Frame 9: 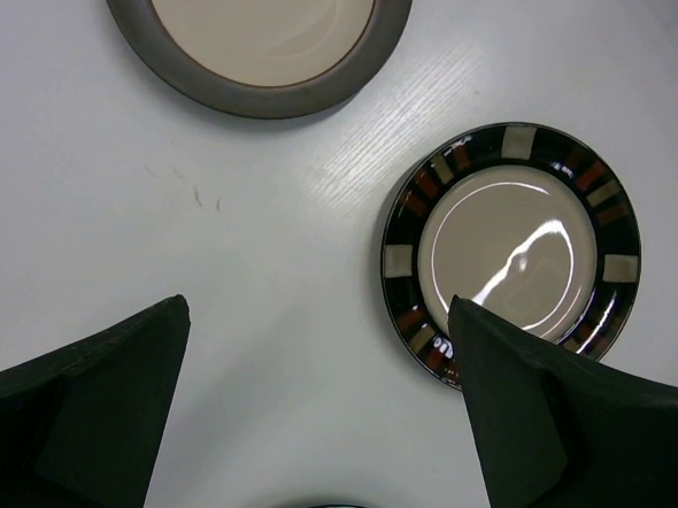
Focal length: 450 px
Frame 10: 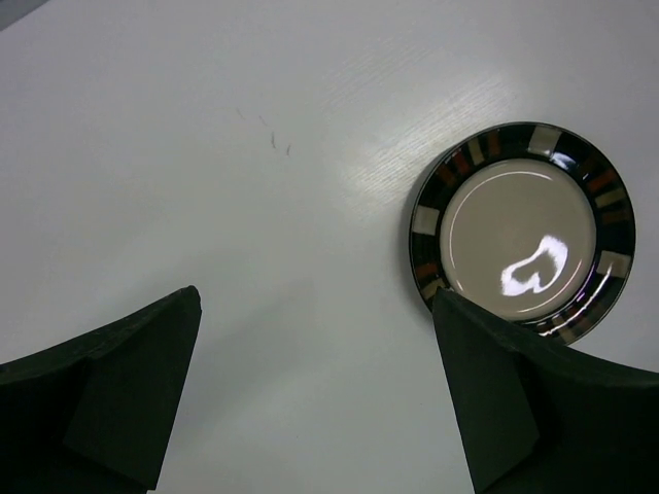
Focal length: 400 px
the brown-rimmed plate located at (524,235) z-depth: 40 cm
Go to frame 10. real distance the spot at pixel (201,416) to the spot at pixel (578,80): 50 cm
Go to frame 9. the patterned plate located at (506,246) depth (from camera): 37 cm
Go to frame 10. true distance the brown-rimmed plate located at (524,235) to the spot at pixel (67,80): 46 cm
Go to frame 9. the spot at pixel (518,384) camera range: 9 cm
